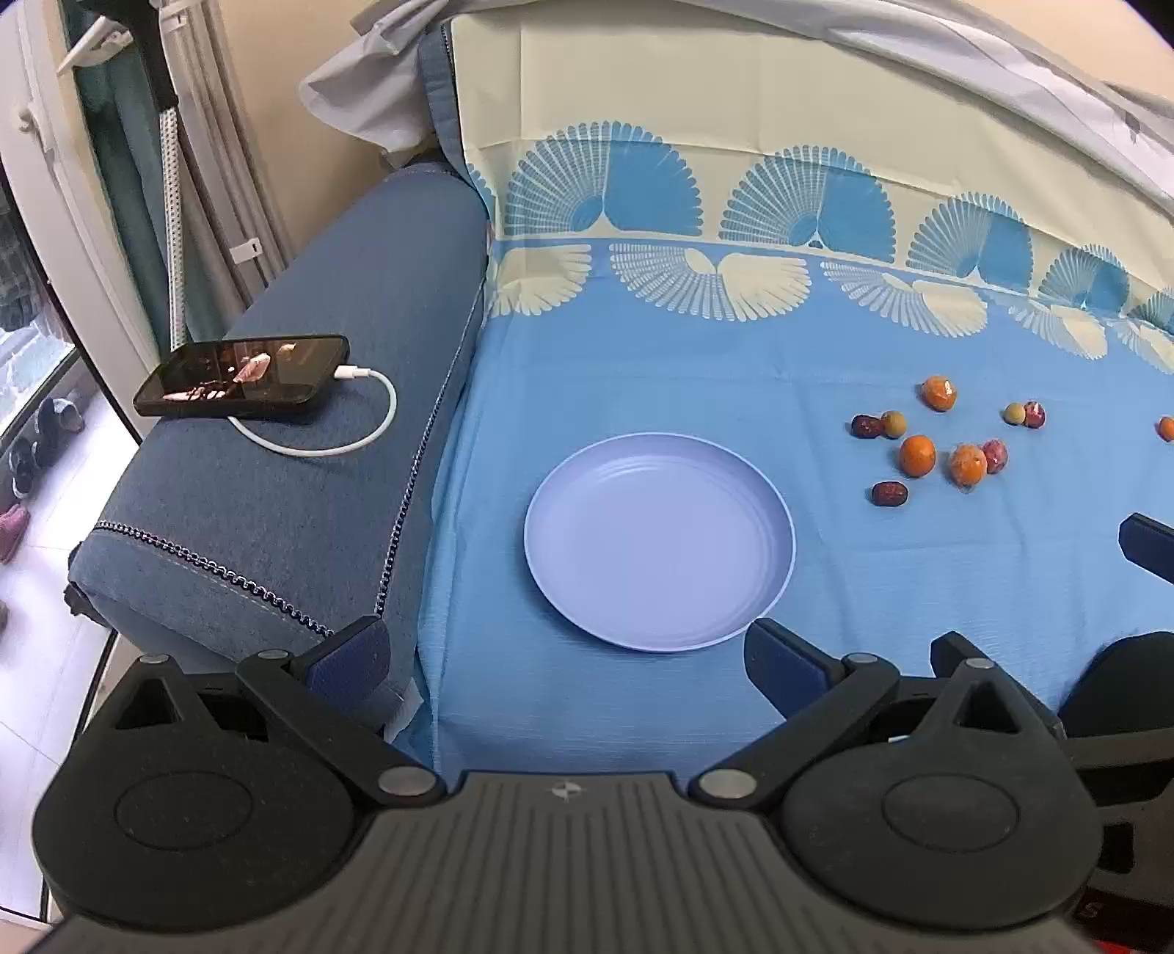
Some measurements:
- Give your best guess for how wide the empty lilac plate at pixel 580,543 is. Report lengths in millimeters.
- 201 mm
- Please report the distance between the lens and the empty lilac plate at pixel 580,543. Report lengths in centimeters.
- 41.2 cm
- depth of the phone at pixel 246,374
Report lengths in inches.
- 12.4 in
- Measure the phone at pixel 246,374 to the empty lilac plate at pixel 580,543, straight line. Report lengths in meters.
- 0.273 m
